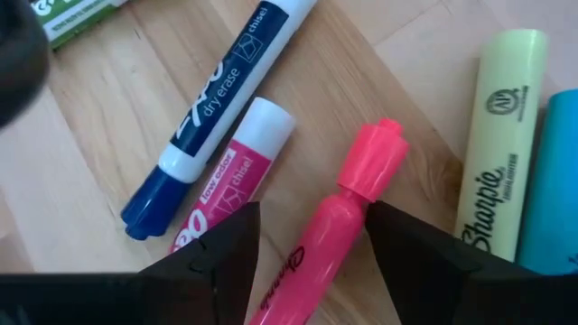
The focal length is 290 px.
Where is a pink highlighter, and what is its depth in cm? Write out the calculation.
Position in the image: (347, 225)
Edges: (311, 216), (354, 241)
Size in the image = √((354 - 311)² + (241 - 216)²) = 50 px
Physical size ≈ 1.7 cm
Distance from the camera = focal length × physical size / size in the image = 290 × 1.7 / 50 = 9.9 cm
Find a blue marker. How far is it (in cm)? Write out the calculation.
Position in the image: (217, 117)
Edges: (195, 100), (232, 124)
Size in the image = √((232 - 195)² + (124 - 100)²) = 44 px
Physical size ≈ 1.6 cm
Distance from the camera = focal length × physical size / size in the image = 290 × 1.6 / 44 = 10.5 cm
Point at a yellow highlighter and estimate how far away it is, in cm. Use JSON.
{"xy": [501, 154], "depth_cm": 9.0}
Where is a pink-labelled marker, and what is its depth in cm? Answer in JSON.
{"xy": [231, 195], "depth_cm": 10.2}
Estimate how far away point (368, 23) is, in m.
0.12
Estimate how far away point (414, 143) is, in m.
0.11
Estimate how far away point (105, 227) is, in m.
0.13
